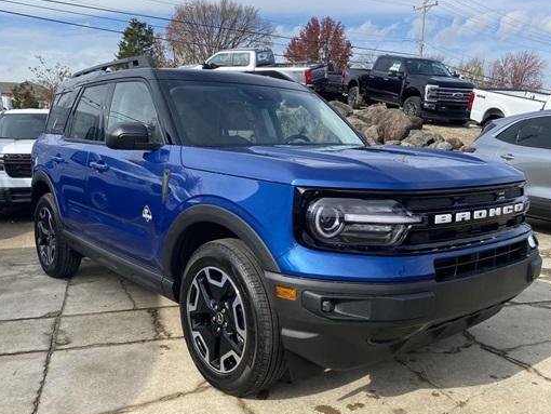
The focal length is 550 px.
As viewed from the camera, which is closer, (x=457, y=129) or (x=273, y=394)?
(x=273, y=394)

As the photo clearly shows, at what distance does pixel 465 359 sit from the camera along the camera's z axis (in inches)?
138

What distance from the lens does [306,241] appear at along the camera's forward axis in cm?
251

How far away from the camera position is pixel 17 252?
266 inches

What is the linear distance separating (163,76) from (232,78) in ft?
1.78

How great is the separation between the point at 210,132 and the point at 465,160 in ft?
5.14

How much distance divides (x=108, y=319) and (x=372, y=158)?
250 centimetres

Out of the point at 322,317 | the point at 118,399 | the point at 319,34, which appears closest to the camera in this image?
the point at 322,317

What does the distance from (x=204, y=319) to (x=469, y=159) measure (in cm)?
177

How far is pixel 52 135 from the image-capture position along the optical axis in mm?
5321

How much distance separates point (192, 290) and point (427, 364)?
1543 mm

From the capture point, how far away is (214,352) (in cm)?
303

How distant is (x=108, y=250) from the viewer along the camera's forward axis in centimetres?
410

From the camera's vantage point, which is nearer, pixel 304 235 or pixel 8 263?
pixel 304 235

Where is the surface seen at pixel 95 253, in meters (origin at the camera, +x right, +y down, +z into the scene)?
(-1.41, 0.36, 4.28)

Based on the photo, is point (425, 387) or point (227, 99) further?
point (227, 99)

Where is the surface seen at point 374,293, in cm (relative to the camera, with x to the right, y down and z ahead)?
(43, 38, 238)

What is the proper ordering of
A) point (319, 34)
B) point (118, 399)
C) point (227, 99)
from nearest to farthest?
1. point (118, 399)
2. point (227, 99)
3. point (319, 34)

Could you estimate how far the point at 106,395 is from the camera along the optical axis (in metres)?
3.04

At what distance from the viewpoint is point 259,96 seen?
402 cm

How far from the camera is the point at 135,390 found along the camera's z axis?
3.09m

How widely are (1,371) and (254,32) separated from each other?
50926 mm

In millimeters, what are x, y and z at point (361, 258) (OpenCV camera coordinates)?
(383, 232, 2439)
